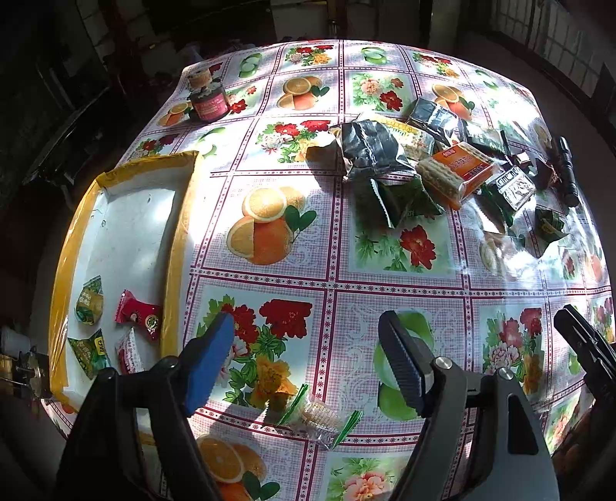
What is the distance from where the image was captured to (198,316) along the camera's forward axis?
0.613ft

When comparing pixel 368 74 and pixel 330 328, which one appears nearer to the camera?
pixel 330 328

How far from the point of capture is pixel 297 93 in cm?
31.9

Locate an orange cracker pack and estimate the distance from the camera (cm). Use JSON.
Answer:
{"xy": [459, 169], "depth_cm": 19.8}

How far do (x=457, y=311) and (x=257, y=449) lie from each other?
0.199 meters

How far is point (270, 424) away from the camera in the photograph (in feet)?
0.472

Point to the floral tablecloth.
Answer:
(385, 308)

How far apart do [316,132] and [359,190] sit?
111 millimetres

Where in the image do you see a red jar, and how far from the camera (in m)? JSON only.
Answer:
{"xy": [210, 103], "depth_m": 0.289}

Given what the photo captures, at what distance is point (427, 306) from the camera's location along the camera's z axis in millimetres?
174

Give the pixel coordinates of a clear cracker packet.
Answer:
(315,414)

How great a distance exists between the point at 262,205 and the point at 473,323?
22.9 centimetres

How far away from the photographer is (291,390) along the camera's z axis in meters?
0.156

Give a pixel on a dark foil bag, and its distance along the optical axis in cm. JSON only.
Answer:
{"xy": [369, 148], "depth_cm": 21.2}

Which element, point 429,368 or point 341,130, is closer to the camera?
point 429,368

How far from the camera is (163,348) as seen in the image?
142mm

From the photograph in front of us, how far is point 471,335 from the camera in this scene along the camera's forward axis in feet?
0.514

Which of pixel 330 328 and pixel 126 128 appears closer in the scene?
pixel 330 328

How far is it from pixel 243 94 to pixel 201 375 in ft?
1.401

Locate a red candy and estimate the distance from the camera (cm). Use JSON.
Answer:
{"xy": [139, 313], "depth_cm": 17.0}

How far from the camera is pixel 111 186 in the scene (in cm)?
24.2

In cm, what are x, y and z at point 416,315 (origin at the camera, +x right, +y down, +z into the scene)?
(8.9, 5.0, 17.1)

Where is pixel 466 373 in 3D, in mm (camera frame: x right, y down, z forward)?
(58, 43, 63)
